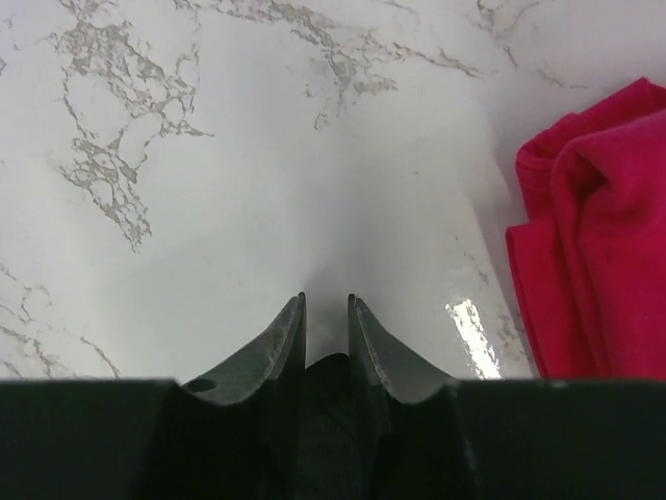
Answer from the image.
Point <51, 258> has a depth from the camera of 0.171 metres.
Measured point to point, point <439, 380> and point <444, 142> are 0.097 metres apart.
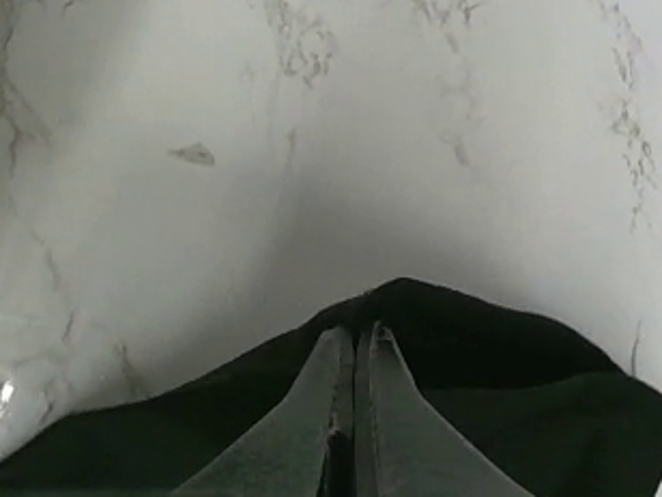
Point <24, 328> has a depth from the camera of 0.218 metres.
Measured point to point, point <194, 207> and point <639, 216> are 0.134 metres apart.
